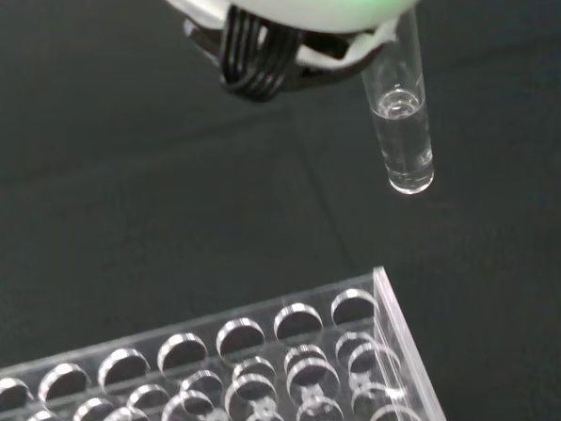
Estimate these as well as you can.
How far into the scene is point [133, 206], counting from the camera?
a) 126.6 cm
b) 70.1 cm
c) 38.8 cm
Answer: c)
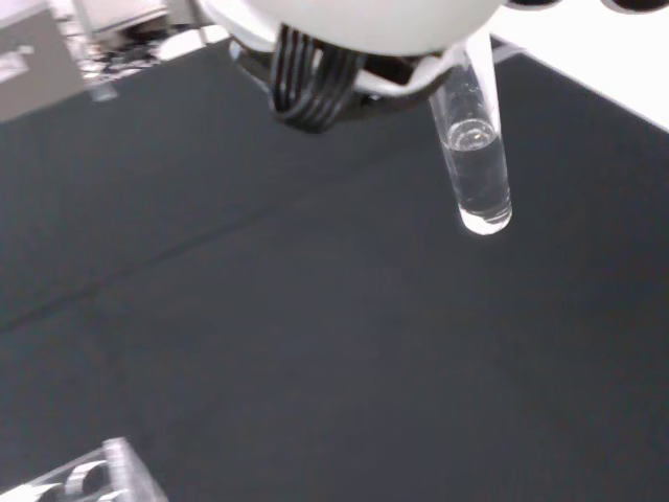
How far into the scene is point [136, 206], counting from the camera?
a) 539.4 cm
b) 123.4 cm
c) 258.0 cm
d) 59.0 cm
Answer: d)
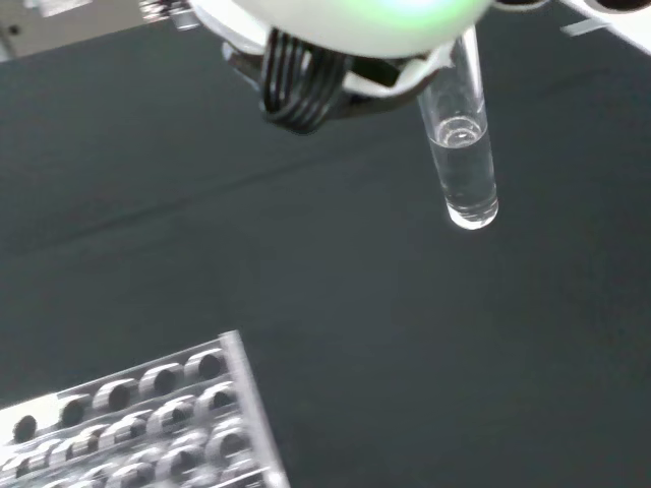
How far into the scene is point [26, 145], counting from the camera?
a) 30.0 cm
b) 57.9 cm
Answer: b)
